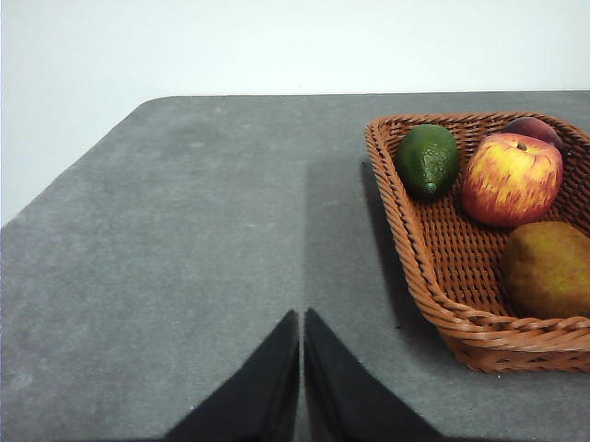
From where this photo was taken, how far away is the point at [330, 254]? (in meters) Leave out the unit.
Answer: 0.338
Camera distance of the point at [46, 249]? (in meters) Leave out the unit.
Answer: 0.350
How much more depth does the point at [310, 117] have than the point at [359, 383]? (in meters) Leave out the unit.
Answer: 0.532
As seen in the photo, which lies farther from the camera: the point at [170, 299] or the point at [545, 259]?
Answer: point at [170, 299]
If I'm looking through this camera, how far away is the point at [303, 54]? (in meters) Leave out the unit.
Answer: 0.666
